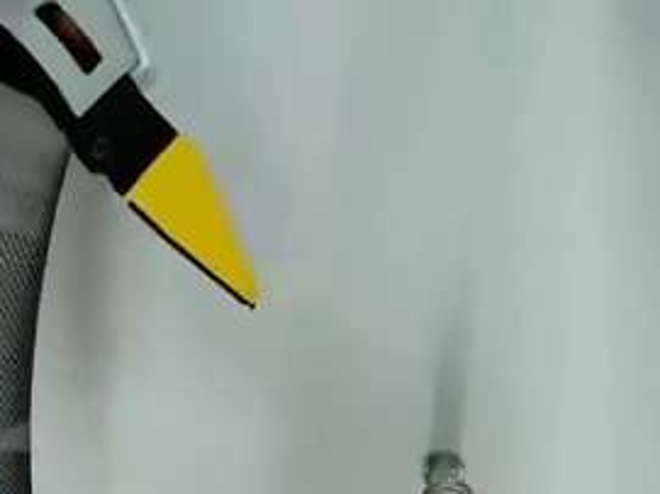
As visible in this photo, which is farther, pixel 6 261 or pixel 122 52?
pixel 6 261

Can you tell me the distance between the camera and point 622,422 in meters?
0.180

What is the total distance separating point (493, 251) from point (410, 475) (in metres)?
0.099

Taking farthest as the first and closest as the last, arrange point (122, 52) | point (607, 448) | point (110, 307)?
point (110, 307), point (607, 448), point (122, 52)

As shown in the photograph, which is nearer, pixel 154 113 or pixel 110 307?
pixel 154 113

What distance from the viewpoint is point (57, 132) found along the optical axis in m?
0.258

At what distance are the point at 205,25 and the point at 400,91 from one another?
0.119 metres

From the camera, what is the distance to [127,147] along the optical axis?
0.403 ft

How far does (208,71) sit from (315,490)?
0.207 meters

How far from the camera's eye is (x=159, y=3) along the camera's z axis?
0.277 metres

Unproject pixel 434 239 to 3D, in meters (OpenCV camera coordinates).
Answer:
(0.044, -0.003, 0.213)

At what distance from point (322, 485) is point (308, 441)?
0.019 metres

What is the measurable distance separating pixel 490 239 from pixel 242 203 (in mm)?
110

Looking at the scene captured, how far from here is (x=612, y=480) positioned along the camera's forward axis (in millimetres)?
174

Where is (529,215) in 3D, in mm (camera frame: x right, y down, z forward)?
(85, -15, 210)

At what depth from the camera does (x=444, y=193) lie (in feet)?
0.715

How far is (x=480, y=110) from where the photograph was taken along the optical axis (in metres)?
0.226

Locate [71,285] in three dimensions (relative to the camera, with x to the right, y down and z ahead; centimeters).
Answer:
(-13.0, 1.6, 23.5)

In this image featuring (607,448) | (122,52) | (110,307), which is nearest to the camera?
(122,52)

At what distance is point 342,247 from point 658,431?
6.26 inches

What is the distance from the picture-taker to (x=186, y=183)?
12.8cm

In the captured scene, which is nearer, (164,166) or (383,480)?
(164,166)

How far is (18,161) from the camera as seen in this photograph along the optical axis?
241 millimetres
